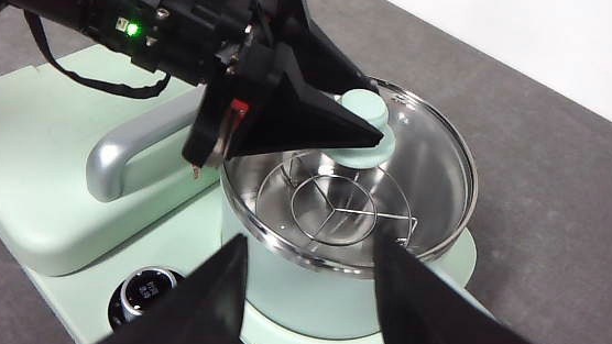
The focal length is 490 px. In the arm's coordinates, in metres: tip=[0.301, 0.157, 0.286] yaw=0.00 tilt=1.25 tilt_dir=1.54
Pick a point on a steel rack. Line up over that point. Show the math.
Steel rack: pixel (328, 203)
Where the gripper would land: below the picture
Offset right in the picture ~ 0.031 m
Offset up in the picture ~ 0.172 m
Picture right, in the arm's axes = (cos(yaw), sin(yaw)) = (cos(0.00), sin(0.00)) = (1.000, 0.000)
Picture up, in the arm's axes = (-sin(yaw), cos(yaw)) = (0.000, 1.000)
Move = offset right * picture right + offset up * picture up = 0.031 * (1.000, 0.000) + 0.172 * (0.000, 1.000) = (0.031, 0.172) m
New position = tip + move = (0.301, 0.157) + (0.031, 0.172) = (0.332, 0.329) m
Distance to move = sqrt(0.031**2 + 0.172**2) = 0.175 m
Lined up before the move (within 0.02 m)? 0.175 >= 0.02, so no
